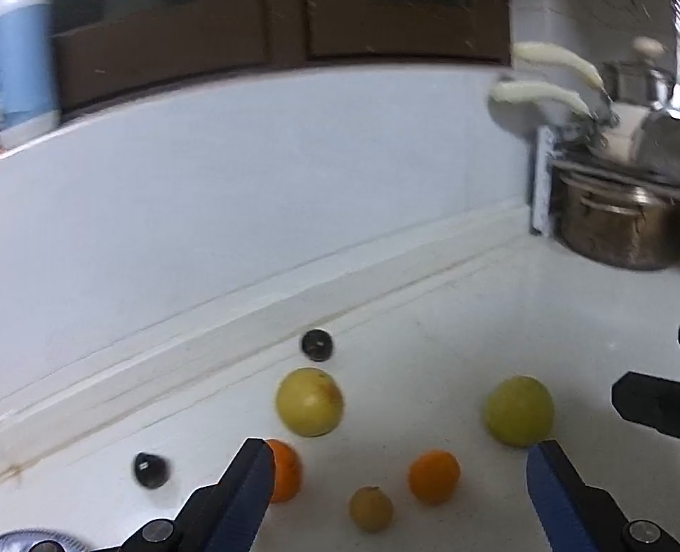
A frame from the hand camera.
distance camera the spot at pixel x=667, y=443
Measure in meters. Just the number.

0.231

Determine whether the spot at pixel x=60, y=403 is located at a distance greater than 0.63 metres from the camera. Write 1 for yes and 0 for no.

0

whats closer to the camera the spot at pixel x=525, y=90 or the spot at pixel x=482, y=545

spot at pixel x=482, y=545

In terms of distance to the camera, which is greater: the spot at pixel x=316, y=475 or the spot at pixel x=483, y=550?

spot at pixel x=316, y=475

distance the spot at pixel x=60, y=403 and the spot at pixel x=667, y=443
Measure in meters. Just the number.

0.493

What depth would a depth sensor at the camera report for the spot at pixel x=449, y=34 in meters? Just the number.

0.508

Determine the distance from the spot at pixel x=483, y=550 to the spot at pixel x=449, y=34. Measure in meters. Just the number.

0.581

What distance is there between the spot at pixel x=316, y=475 and the spot at pixel x=525, y=90 in meters? Just the number.

0.477

